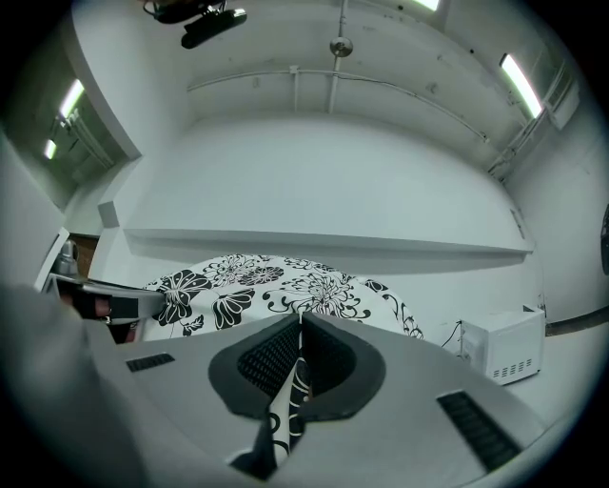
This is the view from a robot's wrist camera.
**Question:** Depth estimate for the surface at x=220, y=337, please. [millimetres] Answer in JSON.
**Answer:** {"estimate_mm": 62}

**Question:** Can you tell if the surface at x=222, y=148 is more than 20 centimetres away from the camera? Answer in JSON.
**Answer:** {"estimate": true}

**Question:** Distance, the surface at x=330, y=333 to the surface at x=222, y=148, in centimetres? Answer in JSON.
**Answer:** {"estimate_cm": 54}

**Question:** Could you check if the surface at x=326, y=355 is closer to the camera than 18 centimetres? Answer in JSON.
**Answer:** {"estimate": true}

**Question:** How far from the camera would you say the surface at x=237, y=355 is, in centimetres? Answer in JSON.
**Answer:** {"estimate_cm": 5}

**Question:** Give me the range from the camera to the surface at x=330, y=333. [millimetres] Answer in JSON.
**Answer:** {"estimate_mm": 72}

